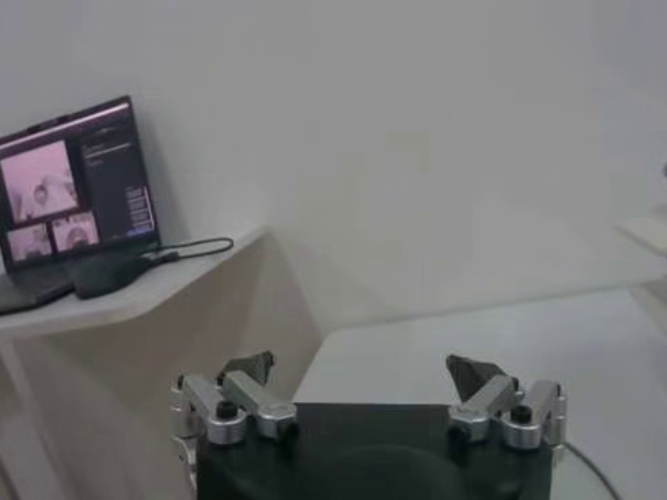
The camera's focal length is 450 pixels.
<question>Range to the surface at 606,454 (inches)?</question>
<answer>~14.6 in</answer>
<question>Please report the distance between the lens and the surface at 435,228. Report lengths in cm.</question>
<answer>~68.9 cm</answer>
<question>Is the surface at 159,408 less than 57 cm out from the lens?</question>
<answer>No</answer>
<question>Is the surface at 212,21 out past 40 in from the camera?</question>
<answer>No</answer>
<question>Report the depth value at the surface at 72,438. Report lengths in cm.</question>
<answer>~99.9 cm</answer>
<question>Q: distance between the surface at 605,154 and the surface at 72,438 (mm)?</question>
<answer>~1173 mm</answer>
